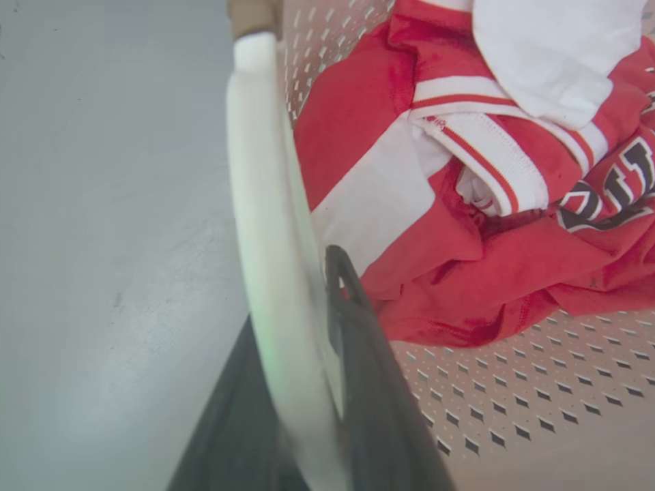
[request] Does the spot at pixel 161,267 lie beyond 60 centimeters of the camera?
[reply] nope
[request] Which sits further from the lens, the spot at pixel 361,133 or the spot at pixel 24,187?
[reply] spot at pixel 24,187
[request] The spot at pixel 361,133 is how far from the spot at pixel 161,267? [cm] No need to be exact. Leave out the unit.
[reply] 34
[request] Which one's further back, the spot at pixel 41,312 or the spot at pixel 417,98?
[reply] spot at pixel 41,312
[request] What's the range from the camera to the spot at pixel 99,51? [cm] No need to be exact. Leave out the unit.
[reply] 37
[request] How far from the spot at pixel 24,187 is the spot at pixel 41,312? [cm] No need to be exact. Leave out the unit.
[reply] 16
